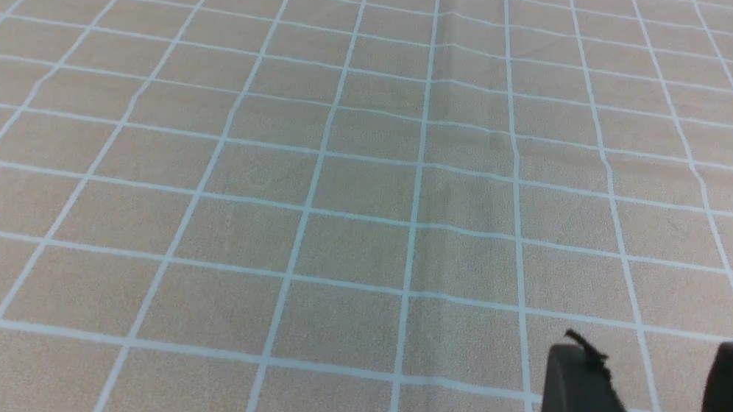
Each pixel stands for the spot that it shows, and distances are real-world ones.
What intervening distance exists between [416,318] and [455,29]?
23.5 centimetres

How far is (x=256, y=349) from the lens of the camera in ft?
0.780

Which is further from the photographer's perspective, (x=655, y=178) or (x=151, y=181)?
(x=655, y=178)

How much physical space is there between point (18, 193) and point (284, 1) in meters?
0.212

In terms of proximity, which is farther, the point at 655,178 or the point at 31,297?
the point at 655,178

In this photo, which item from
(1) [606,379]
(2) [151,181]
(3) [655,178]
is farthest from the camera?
(3) [655,178]

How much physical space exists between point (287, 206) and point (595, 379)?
0.690ft

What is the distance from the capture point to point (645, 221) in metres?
0.310

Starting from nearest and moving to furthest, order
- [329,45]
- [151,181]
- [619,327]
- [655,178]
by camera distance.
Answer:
[619,327] → [151,181] → [655,178] → [329,45]

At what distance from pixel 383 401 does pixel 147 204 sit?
0.435 feet

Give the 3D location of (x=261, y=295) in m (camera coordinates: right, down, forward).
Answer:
(-0.040, 0.034, 0.256)

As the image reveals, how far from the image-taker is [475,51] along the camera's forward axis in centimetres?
40.7

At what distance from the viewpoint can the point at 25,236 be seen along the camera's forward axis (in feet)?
0.873

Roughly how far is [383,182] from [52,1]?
0.233 m

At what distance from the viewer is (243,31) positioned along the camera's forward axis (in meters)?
0.395

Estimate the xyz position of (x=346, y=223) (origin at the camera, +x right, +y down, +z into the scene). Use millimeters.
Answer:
(-8, 8, 289)

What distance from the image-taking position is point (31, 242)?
264mm

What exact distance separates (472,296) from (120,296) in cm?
13.4

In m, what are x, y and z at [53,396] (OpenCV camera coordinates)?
(-0.101, 0.061, 0.218)

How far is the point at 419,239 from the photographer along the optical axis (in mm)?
286

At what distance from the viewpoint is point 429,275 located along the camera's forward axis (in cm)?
27.2

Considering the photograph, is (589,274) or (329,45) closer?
(589,274)

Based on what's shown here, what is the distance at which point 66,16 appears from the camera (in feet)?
1.272
